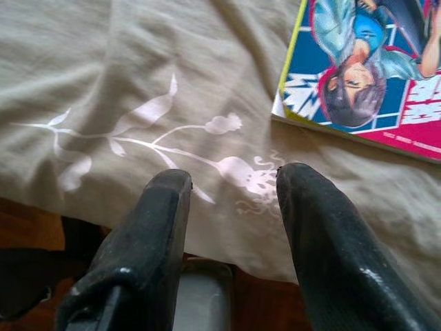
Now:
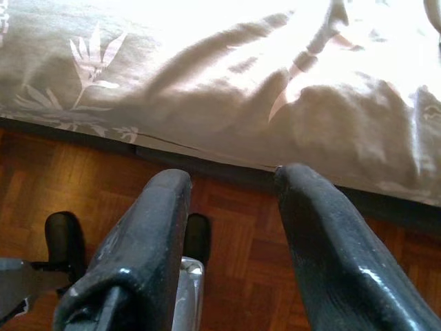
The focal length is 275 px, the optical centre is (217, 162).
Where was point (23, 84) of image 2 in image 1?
out of view
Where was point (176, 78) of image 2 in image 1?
out of view
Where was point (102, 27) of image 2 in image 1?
out of view
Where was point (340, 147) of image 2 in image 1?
hidden
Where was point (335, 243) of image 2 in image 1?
on the gripper
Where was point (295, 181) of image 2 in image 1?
on the gripper
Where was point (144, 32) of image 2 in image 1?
out of view
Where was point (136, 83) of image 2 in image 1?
out of view
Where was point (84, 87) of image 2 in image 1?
out of view
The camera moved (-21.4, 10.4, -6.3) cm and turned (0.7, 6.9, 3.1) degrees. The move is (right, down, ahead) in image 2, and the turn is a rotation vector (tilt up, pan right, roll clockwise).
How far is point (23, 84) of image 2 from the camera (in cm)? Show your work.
Match in image 1: out of view, so can't triangulate
Depth ≈ 28.8 cm
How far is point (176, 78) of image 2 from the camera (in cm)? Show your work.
Match in image 1: out of view, so can't triangulate
Depth ≈ 26.7 cm
